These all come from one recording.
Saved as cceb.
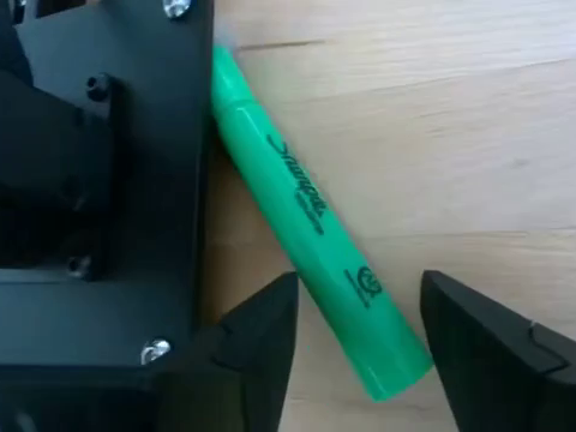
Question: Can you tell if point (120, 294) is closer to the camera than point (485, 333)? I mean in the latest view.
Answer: no

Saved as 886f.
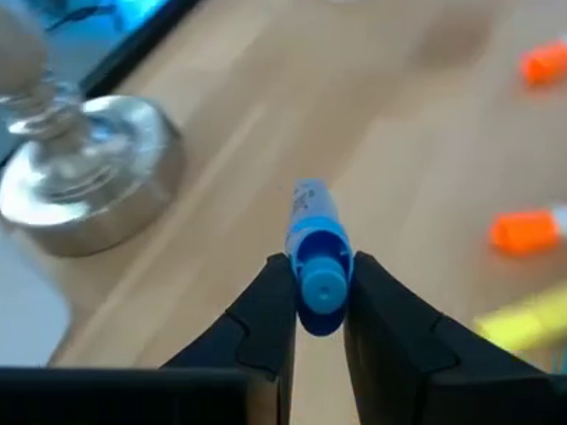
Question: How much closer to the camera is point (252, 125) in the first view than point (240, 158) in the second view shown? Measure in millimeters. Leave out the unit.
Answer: 214

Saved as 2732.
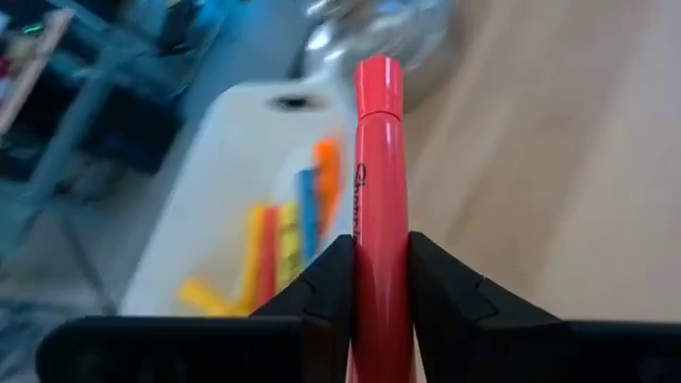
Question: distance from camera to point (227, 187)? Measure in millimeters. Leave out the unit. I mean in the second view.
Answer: 316

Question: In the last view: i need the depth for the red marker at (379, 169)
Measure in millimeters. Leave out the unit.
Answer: 102

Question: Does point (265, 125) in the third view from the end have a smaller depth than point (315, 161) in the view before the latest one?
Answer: yes

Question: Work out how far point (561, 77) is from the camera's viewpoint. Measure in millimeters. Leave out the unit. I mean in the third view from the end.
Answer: 99

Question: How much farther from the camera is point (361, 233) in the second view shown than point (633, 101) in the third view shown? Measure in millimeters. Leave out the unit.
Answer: 96

